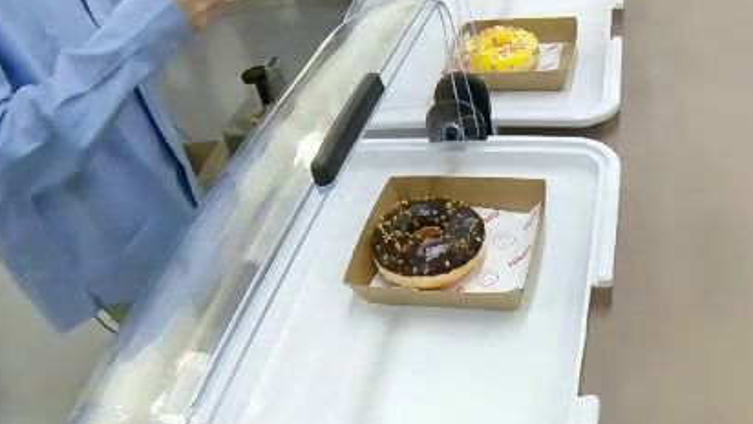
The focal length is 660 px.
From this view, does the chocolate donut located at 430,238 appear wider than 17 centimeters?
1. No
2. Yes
1
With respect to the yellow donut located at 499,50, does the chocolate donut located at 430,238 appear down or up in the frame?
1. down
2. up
1
